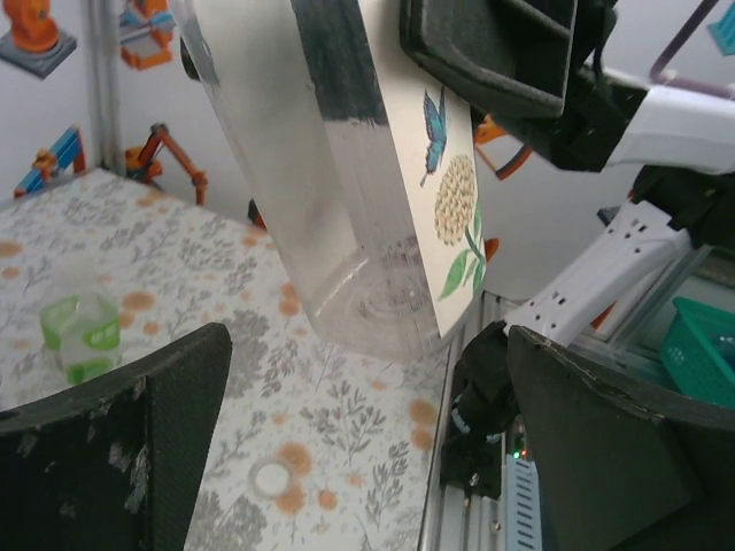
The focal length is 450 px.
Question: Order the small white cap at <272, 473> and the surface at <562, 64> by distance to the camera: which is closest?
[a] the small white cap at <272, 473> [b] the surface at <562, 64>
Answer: [b]

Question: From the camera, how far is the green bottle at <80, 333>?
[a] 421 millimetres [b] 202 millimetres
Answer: [a]

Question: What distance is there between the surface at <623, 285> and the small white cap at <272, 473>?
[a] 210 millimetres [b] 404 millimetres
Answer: [b]

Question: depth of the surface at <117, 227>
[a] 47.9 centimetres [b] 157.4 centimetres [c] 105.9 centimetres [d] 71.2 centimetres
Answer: [d]

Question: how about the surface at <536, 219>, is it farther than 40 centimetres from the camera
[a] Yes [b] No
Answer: [a]

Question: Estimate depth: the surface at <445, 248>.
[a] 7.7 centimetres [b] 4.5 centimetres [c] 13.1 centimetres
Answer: [c]

